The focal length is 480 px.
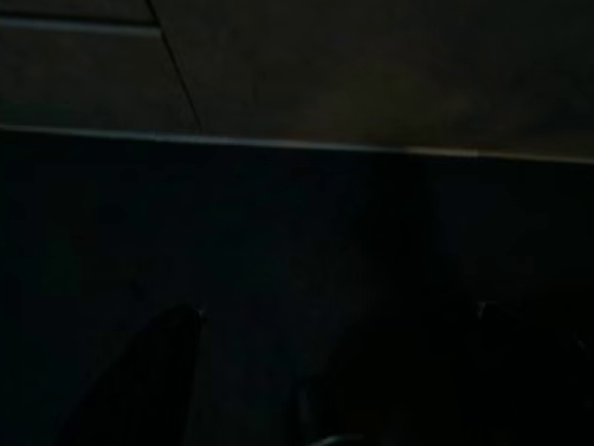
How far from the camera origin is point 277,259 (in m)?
0.647

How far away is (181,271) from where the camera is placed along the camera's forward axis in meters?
0.640

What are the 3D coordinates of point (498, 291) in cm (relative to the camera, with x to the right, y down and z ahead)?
(28.1, 9.5, 65.7)

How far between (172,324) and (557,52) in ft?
1.169

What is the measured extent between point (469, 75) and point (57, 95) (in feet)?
1.283

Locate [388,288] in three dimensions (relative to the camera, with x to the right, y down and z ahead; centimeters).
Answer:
(12.6, 8.8, 65.1)

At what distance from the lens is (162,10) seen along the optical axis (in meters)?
0.312

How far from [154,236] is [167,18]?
0.371m

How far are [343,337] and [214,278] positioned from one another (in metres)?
0.189

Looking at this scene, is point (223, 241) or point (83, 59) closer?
point (83, 59)

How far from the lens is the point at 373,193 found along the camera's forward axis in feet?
2.177

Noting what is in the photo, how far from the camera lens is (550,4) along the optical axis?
0.281 meters

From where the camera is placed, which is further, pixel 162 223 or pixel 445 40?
pixel 162 223

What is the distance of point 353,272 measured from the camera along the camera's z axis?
0.650 meters

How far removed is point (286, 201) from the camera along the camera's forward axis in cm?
65.6

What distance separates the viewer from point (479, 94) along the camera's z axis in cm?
42.7

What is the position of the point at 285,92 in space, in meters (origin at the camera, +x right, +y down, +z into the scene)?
(-0.010, -0.121, 0.447)

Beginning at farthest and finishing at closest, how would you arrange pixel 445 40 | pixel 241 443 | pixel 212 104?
pixel 241 443 → pixel 212 104 → pixel 445 40

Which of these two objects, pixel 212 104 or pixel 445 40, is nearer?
pixel 445 40

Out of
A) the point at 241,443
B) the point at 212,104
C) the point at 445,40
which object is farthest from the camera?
the point at 241,443

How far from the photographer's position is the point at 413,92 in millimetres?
432

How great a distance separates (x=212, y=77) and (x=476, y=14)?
22.0cm

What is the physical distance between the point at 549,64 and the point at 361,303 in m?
0.381
